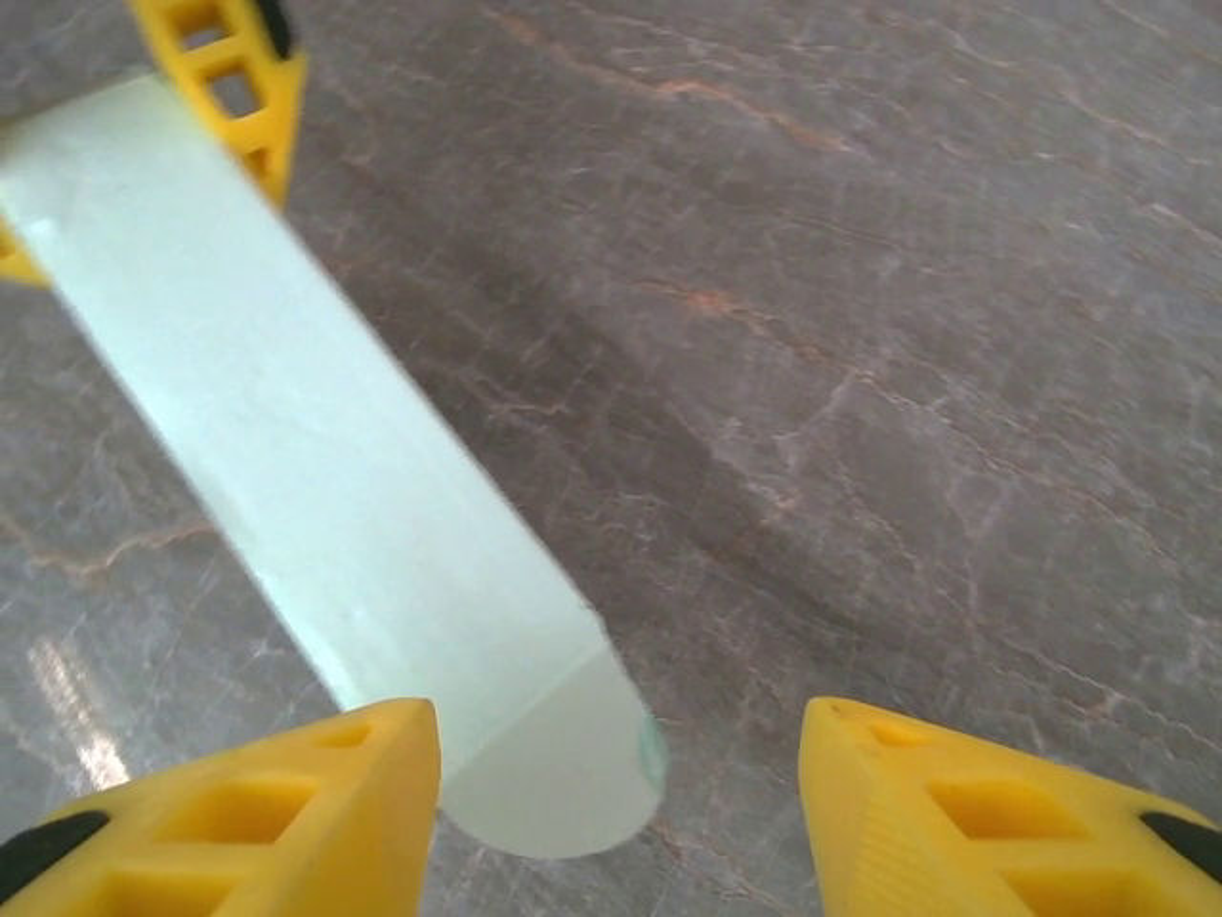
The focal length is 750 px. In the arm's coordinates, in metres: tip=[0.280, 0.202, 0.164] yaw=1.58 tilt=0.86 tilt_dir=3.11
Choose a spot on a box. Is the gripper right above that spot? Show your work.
Box: pixel (289, 402)
Spot straight below the gripper: (611, 742)
Offset right in the picture ~ -0.058 m
Offset up in the picture ~ 0.055 m
Picture right, in the arm's axes = (cos(yaw), sin(yaw)) = (cos(1.58), sin(1.58)) = (-0.009, 1.000)
Picture up, in the arm's axes = (-sin(yaw), cos(yaw)) = (-1.000, -0.009)
Move = offset right * picture right + offset up * picture up = -0.058 * (-0.009, 1.000) + 0.055 * (-1.000, -0.009) = (-0.054, -0.058) m
New position = tip + move = (0.280, 0.202) + (-0.054, -0.058) = (0.226, 0.144) m
Distance to move = sqrt((-0.054)**2 + (-0.058)**2) = 0.079 m
Lined up (within 0.02 m)? 0.079 >= 0.02, so no
